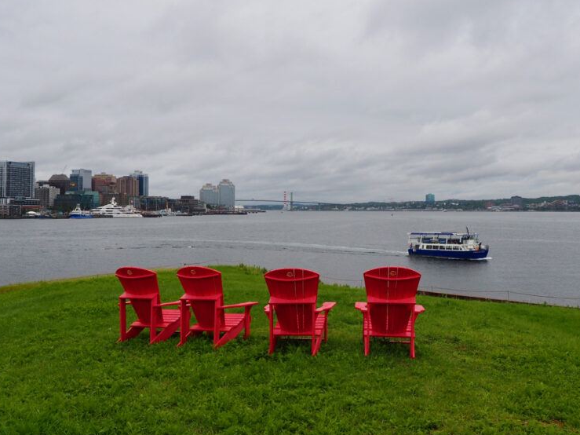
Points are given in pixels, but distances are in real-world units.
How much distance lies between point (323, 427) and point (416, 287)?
3.16 metres

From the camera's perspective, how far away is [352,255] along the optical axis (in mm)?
58388

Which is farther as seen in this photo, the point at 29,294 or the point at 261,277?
the point at 261,277

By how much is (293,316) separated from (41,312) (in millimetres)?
7462

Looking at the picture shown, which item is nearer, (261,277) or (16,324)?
(16,324)

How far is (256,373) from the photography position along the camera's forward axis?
21.4 feet

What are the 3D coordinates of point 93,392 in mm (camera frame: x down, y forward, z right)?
(2254, 6024, -2483)

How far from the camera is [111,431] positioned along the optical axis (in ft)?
16.4

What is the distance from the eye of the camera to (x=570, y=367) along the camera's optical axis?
261 inches

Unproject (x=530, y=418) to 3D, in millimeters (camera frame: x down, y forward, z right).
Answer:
(2362, 5049, 2820)

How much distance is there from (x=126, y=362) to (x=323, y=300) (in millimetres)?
6909

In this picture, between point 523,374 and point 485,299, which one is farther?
point 485,299

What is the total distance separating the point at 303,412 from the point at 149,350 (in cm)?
348

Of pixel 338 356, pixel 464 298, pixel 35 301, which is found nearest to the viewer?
pixel 338 356

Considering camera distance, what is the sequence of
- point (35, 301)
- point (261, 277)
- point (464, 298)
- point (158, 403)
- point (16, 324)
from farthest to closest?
point (261, 277)
point (464, 298)
point (35, 301)
point (16, 324)
point (158, 403)

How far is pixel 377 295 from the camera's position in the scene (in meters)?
7.33

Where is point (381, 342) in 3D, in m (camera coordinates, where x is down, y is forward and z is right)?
(2.28, 8.01, 1.66)

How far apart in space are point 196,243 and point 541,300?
59332 mm

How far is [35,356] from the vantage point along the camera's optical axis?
7.88 m

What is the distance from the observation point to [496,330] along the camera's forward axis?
9491mm

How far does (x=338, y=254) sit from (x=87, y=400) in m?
55.0

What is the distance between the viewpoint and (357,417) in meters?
5.16

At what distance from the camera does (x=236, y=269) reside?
27482 mm
